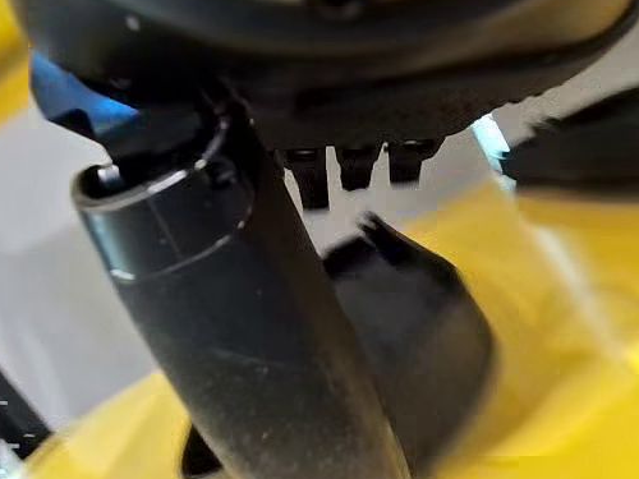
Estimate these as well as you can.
[INFO] the spot at (265, 364) z distance from camera (cm): 6.6
[INFO] closer one (the spot at (631, 387), the spot at (338, 326)): spot at (338, 326)
[INFO] greater camera distance (the spot at (369, 336), the spot at (72, 46)): spot at (369, 336)
[INFO] the spot at (37, 70) z distance from camera (cm): 5.8
[INFO] estimated 3D distance, the spot at (335, 340) to the spot at (265, 364) (cm): 1.5
